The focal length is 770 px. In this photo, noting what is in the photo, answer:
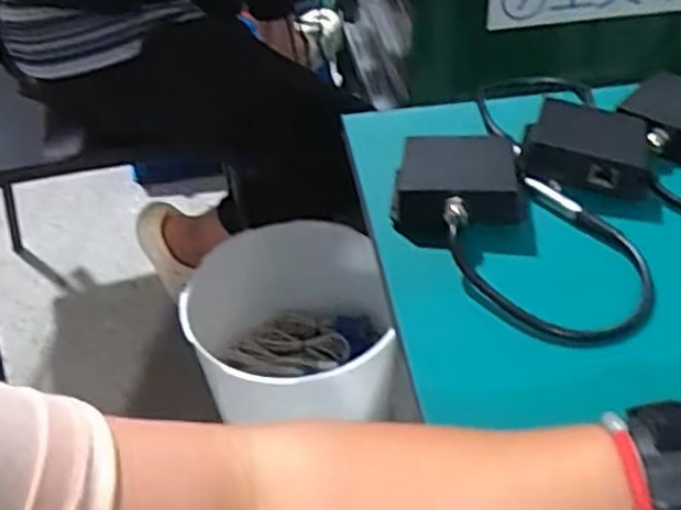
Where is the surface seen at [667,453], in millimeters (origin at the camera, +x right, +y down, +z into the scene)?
(124, 75, 287)

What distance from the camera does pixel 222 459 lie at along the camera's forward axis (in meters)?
0.29

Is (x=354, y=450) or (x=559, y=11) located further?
(x=559, y=11)

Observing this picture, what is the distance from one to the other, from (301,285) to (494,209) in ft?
2.45

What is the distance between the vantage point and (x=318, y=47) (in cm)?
154.7

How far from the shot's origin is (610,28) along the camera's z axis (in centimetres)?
97.3

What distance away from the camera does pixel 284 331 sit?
1221mm

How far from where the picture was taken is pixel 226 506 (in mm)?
279

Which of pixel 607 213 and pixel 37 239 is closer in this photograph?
pixel 607 213

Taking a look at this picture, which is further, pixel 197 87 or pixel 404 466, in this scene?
pixel 197 87

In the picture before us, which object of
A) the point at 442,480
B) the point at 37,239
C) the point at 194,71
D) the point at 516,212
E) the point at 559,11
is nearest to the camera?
the point at 442,480

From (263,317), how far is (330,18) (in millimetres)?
714

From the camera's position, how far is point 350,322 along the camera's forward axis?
3.891 ft

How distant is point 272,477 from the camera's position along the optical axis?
0.29 metres

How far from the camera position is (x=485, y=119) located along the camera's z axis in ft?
1.86

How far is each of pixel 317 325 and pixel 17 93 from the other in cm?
59.8

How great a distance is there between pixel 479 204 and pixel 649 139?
0.14 metres

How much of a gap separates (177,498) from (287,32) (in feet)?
4.41

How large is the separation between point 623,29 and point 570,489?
33.11 inches

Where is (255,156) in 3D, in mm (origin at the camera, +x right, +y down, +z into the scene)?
(-145, -169, 1324)

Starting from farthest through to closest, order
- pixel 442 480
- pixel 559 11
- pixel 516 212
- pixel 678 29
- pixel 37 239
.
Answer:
pixel 37 239
pixel 678 29
pixel 559 11
pixel 516 212
pixel 442 480

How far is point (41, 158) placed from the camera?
3.683ft

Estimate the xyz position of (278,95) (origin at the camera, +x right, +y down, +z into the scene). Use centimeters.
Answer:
(-9.5, -24.8, 119.3)
